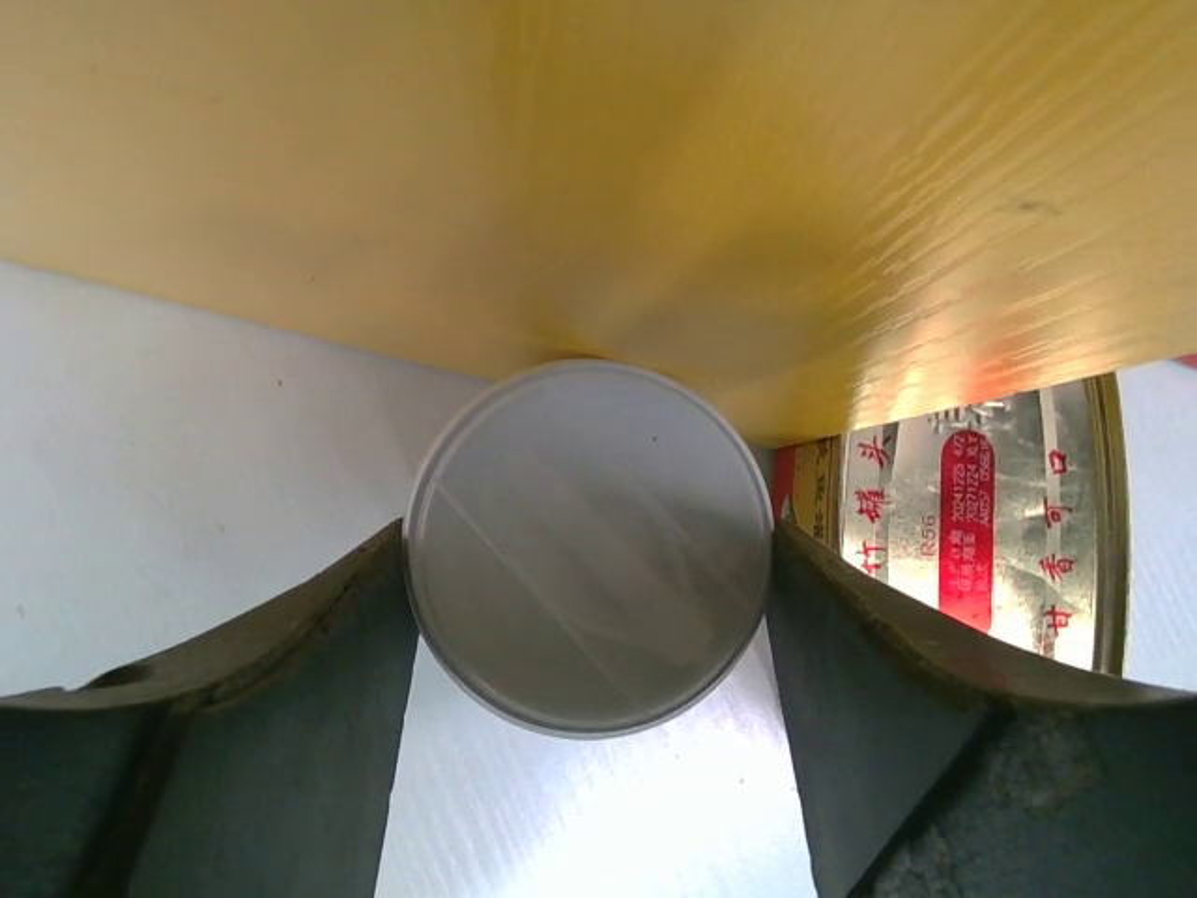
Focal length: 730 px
- Does the gripped tin at (588, 541) fit in 90 millimetres of space side to side?
- Yes
- Which is at less depth: the small can at (982, 506) or the gripped tin at (588, 541)? Tell me briefly.
- Going with the gripped tin.
- Estimate the real-world distance between the gripped tin at (588, 541) and the small can at (982, 506). Answer in a sentence.
- It's about 101 millimetres.
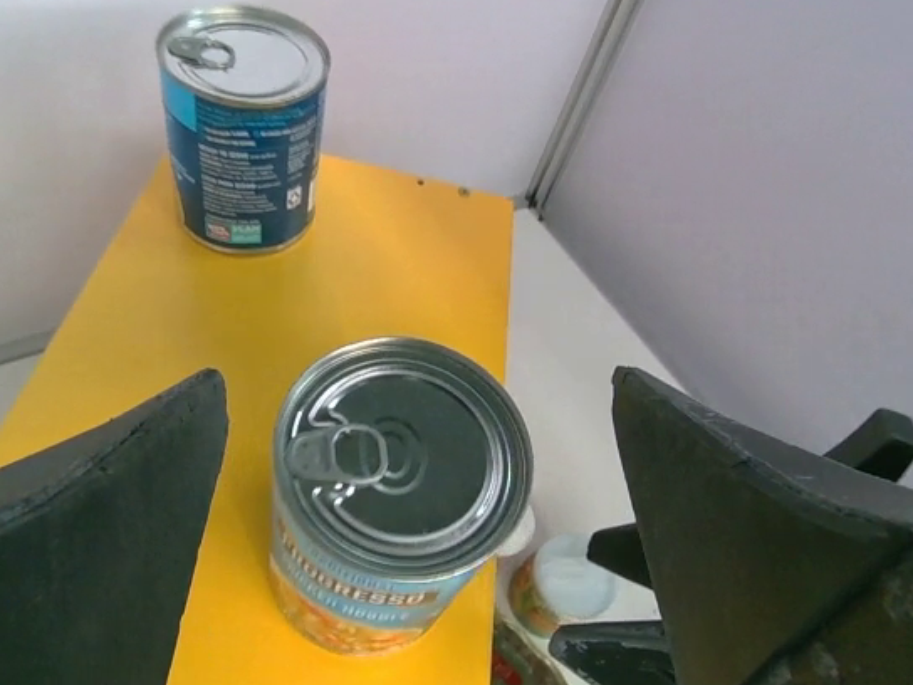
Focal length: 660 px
- Does the can at (245, 69) fit in 30 millimetres of space side to side?
- No
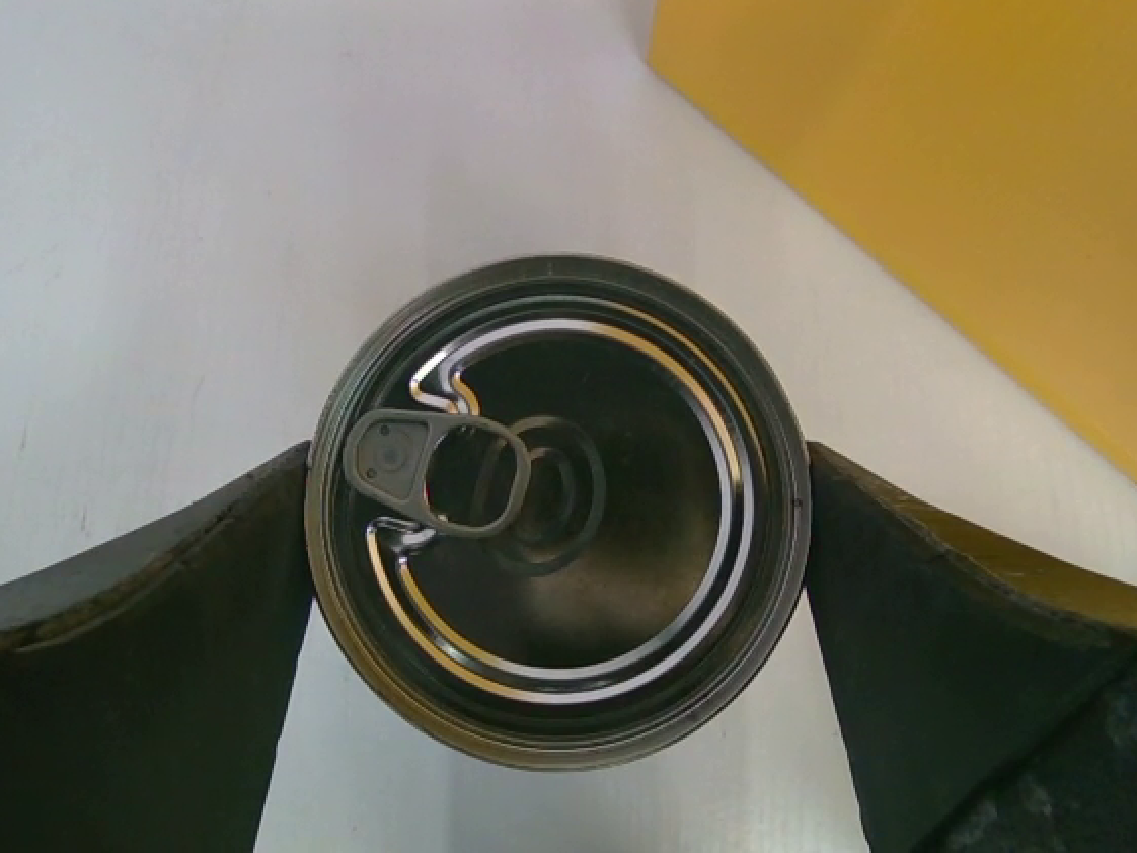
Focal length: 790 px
- Does the small pale-lidded can at (560, 489) fit in 34 millimetres of space side to side?
- No
